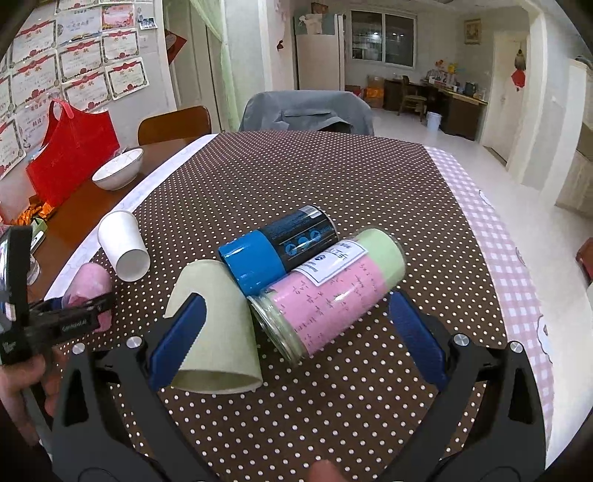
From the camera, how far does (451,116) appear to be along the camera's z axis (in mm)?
2634

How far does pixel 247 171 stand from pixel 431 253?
0.357 metres

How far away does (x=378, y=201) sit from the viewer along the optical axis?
34.5cm

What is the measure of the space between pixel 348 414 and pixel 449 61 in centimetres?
540.3

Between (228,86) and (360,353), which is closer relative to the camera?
(360,353)

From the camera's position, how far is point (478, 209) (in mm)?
323

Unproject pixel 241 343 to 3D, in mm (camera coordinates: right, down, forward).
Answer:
(-37, 76, 138)

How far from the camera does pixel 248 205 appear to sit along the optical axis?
352 mm

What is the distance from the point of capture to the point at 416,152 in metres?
0.493

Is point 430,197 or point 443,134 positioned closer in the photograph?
point 430,197

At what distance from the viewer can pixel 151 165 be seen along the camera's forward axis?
533 mm

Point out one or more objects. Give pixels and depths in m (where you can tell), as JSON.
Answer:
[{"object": "blue-and-black can", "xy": [278, 248], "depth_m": 0.201}, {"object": "pale green cup", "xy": [215, 334], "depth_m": 0.132}, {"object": "brown dotted cloth", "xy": [297, 171], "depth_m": 0.426}, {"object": "glass jar", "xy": [326, 293]}]

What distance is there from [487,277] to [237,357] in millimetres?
305

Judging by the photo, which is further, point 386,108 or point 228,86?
point 386,108

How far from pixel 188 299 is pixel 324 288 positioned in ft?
0.319

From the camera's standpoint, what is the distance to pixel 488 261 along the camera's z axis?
237mm

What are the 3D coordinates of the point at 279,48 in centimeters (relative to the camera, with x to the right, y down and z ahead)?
(-18.8, -203.7, 197.4)

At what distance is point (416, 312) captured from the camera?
3.36 inches
